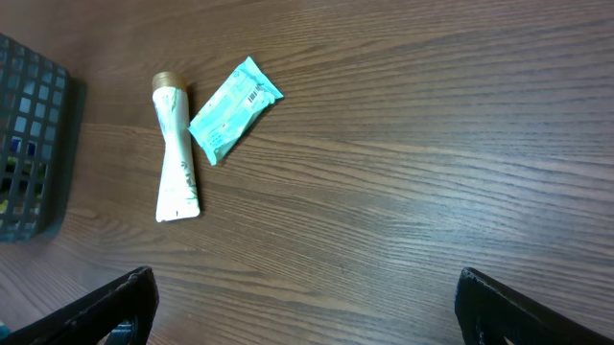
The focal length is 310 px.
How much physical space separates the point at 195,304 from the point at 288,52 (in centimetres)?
34.8

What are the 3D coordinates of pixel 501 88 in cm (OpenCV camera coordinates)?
(17.8, -7.4, 27.9)

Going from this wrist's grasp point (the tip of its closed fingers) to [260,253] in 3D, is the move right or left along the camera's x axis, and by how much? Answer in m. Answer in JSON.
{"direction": "left", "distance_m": 0.051}

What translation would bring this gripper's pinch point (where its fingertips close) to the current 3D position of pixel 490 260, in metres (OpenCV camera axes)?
(0.154, 0.039, 0.160)

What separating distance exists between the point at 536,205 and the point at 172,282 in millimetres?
425

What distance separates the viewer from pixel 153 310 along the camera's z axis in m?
0.096

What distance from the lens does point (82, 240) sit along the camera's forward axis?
1.796 ft

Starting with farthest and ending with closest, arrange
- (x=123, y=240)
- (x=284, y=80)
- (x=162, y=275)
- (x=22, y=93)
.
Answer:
(x=22, y=93), (x=123, y=240), (x=162, y=275), (x=284, y=80)

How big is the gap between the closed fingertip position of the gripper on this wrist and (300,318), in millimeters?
258

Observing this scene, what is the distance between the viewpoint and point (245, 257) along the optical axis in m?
0.374

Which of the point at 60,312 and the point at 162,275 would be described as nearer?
the point at 60,312

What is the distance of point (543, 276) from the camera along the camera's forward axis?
23.6 centimetres

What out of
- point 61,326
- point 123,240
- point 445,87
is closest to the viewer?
point 61,326

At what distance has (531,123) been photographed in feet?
0.859

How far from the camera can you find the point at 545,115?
0.258 m

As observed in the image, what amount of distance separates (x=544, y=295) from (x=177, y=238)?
16.28 inches

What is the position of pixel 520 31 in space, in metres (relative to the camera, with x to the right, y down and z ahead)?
(0.197, -0.128, 0.281)

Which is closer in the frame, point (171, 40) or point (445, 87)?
point (445, 87)

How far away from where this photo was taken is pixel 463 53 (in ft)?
0.987

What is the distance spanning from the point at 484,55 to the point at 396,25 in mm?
100

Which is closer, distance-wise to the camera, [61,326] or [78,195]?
[61,326]

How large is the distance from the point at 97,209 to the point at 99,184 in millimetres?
46

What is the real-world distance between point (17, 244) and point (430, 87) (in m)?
0.854

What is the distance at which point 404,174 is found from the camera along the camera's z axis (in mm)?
303

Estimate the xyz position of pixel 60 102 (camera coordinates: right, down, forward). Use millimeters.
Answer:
(-479, -135, 606)

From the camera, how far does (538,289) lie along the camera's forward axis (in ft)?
0.775

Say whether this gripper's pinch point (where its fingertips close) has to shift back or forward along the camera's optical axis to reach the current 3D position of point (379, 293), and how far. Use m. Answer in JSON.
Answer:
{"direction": "forward", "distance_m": 0.197}
